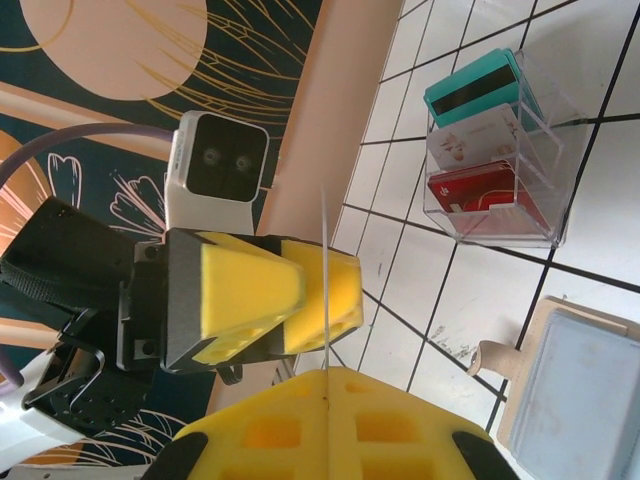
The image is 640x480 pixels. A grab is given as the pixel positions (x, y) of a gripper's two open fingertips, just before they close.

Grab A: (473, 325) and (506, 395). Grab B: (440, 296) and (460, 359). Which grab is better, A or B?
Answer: A

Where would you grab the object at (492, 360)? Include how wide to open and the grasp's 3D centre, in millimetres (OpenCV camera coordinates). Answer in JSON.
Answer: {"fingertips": [[476, 338], [498, 384]], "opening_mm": 40, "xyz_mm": [125, 87, 294]}

